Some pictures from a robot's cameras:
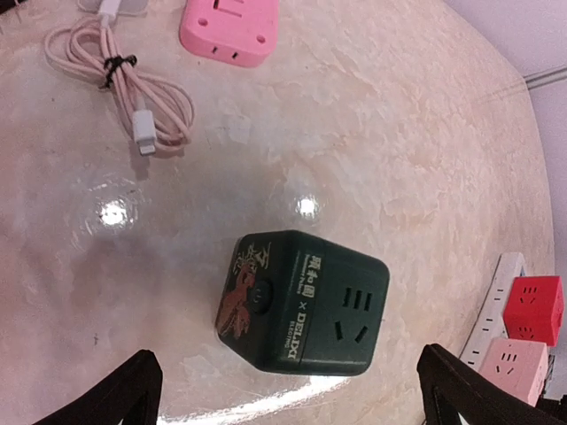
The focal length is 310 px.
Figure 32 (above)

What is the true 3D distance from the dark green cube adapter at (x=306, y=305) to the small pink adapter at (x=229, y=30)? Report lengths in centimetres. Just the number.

14.9

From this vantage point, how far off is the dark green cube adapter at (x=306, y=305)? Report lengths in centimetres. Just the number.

11.1

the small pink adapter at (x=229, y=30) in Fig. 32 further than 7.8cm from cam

yes

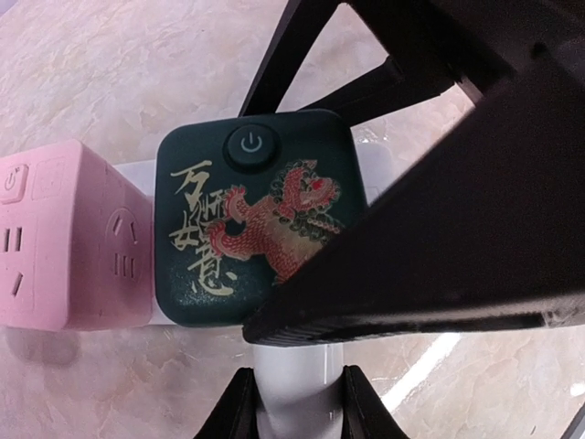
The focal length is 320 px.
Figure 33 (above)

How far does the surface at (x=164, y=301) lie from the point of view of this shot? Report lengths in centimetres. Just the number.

7.2

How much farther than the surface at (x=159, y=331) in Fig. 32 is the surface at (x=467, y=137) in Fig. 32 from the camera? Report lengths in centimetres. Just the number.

17.6

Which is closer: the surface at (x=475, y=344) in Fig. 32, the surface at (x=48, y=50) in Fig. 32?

surface at (x=48, y=50) in Fig. 32

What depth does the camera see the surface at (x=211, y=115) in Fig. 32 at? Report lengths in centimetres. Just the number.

16.2

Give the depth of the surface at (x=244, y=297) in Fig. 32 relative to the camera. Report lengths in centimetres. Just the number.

12.8

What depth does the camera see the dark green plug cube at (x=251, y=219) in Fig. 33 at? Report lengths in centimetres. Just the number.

7.5

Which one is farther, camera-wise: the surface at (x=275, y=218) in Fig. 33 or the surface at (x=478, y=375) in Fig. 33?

surface at (x=478, y=375) in Fig. 33

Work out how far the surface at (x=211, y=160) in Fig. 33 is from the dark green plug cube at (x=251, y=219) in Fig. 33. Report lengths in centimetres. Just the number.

2.0

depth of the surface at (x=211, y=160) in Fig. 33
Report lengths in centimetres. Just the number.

8.0

